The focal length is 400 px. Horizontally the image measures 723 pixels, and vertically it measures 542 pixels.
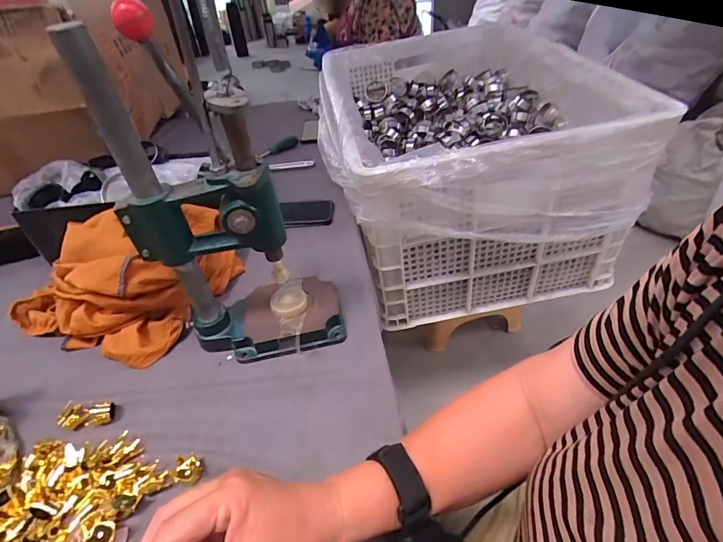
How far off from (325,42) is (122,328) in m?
1.89

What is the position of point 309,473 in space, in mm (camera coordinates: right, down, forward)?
(-54, 211, 417)

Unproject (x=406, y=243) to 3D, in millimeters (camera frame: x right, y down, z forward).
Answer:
(88, -55, 783)

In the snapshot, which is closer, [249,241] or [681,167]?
[249,241]

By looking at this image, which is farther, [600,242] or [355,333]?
[600,242]

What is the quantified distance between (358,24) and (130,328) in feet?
6.71

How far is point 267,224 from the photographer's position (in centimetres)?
47.7

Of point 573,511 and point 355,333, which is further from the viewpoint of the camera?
point 355,333

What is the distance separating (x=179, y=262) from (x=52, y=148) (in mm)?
802

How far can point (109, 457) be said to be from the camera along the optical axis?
44.1 centimetres

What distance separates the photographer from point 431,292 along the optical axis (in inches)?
35.36

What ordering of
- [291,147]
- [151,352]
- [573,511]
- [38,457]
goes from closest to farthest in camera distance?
[573,511]
[38,457]
[151,352]
[291,147]

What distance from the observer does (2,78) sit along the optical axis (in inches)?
37.30

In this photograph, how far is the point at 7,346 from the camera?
63.6cm

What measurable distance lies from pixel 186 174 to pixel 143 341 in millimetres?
369

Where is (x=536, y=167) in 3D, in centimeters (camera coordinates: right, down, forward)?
(30.2, -17.8, 69.1)

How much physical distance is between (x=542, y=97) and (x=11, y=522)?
4.373 feet

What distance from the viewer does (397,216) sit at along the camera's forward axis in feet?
2.41

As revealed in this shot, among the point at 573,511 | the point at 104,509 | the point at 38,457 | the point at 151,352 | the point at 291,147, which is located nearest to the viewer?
the point at 573,511

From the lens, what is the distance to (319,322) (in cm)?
55.1

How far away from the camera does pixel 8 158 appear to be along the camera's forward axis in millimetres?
1011

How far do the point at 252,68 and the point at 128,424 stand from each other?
1857mm

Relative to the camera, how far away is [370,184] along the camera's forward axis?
0.68 metres
